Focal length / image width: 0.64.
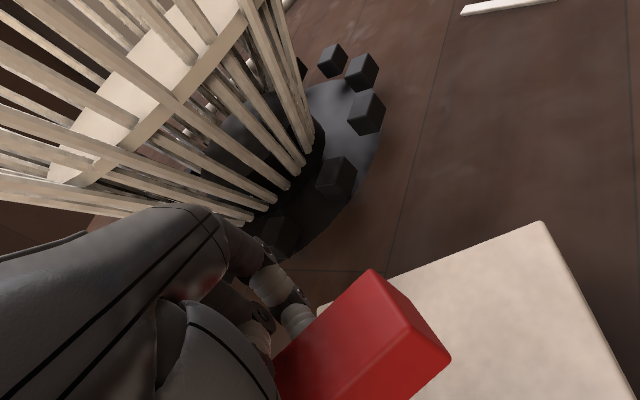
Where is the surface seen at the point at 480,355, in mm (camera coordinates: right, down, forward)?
(62, 60, 160)

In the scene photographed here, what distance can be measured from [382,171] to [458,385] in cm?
21.1

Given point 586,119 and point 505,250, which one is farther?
point 586,119

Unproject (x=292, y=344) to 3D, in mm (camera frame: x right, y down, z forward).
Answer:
(-9, 49, 141)

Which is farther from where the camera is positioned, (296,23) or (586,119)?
(296,23)

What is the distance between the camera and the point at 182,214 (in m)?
0.102

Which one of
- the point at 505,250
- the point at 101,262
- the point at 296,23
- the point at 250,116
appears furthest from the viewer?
the point at 296,23

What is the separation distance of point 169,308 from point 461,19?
41.1cm

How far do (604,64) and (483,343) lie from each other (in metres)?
0.219

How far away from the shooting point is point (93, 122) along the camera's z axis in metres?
0.355

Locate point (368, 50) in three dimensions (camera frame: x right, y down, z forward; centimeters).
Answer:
(5.6, -17.2, 48.0)

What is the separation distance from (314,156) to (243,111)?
11.7 cm

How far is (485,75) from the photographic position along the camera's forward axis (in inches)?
13.23

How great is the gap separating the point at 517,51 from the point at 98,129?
0.334 meters

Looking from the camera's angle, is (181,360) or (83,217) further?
(83,217)

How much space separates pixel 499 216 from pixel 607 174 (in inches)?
2.38

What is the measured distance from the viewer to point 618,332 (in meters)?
0.188

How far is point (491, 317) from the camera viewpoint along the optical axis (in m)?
0.166

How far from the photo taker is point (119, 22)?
76.34 inches

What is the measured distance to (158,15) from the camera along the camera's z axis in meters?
0.226

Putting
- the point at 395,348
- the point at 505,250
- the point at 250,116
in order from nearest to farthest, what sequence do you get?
the point at 395,348 < the point at 505,250 < the point at 250,116

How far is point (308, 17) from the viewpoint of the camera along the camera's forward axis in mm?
663

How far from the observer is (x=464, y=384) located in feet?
0.519
